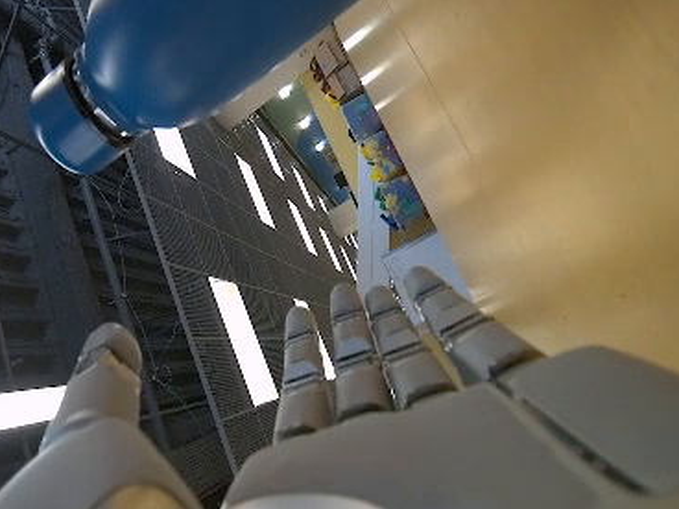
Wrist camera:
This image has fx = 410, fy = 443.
> How far is pixel 207,493 from the bottle at 192,30 (cm)? Reply in plain English.
About 312.3 cm apart.
> How far is pixel 242,65 from pixel 96,113 (cm)? Reply in plain English.
About 7.1 cm apart.
> How far is pixel 133,94 from pixel 259,63 (cm)? Reply in plain English.
About 5.3 cm apart.
> How far is pixel 178,109 from pixel 106,28 (cm)? Reply in plain English.
About 3.7 cm apart.
> depth from camera for the bottle at 192,30
Report lengths in cm. Reply in plain English.
About 15.2 cm from the camera.
> How far away does pixel 106,28 sit from the point where this was shot (cm)? Reply in plain English.
I'd say 15.3 cm.
